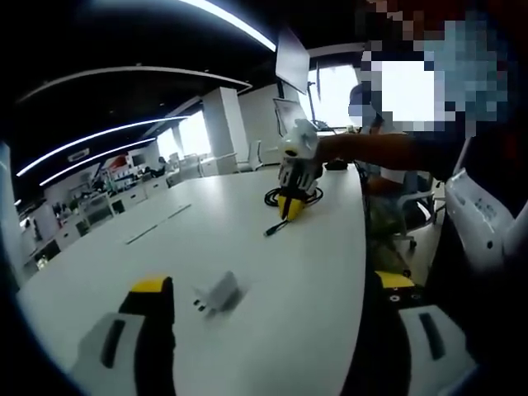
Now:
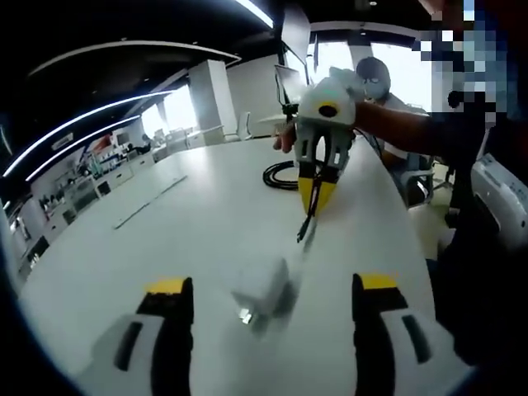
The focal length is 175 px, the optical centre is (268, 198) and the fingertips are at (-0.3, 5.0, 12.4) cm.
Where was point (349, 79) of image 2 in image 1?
[305, 128]
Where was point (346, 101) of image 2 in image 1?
[301, 145]
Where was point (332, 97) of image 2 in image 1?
[292, 143]
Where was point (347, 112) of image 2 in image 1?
[306, 151]
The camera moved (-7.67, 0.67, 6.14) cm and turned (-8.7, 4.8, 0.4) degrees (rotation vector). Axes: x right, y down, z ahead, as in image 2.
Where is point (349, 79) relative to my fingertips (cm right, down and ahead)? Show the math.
In image 1: (305, 128)
Lens distortion: too large to triangulate
Depth by eye ~ 17.0 cm
Right of the camera ~ 10.5 cm
Down from the camera ~ -15.5 cm
From the fingertips = (right, down, depth) - fingertips = (10.5, -15.5, 17.0) - (-0.3, 5.0, 12.4) = (10.8, -20.5, 4.6) cm
Between the fingers? no
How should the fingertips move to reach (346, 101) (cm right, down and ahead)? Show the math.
In image 1: (301, 145)
Lens distortion: too large to triangulate
Depth by eye ~ 17.8 cm
Right of the camera ~ 9.7 cm
Down from the camera ~ -12.1 cm
From the fingertips = (right, down, depth) - fingertips = (9.7, -12.1, 17.8) - (-0.3, 5.0, 12.4) = (10.0, -17.1, 5.4) cm
Between the fingers? no
